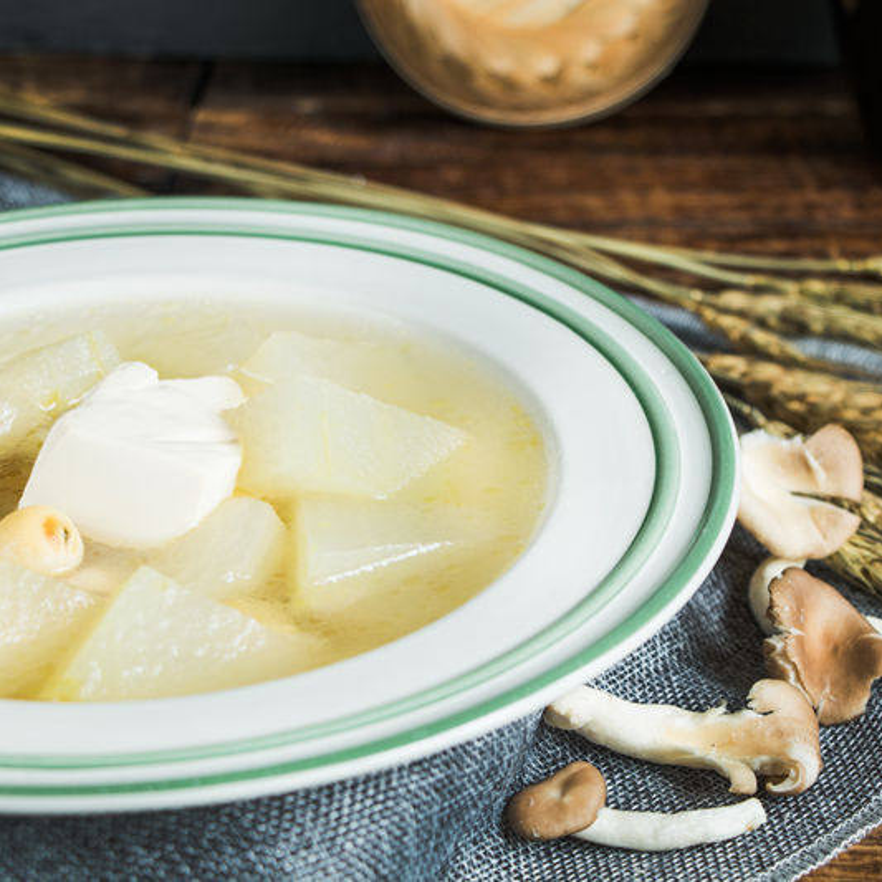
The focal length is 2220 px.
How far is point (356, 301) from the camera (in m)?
0.519
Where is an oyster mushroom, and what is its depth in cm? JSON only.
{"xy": [707, 733], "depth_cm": 44.1}
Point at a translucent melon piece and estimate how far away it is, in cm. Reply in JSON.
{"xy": [174, 647], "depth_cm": 40.4}
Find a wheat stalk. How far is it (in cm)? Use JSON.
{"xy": [876, 333], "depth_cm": 56.1}
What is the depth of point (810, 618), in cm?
46.0
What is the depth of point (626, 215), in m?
0.700
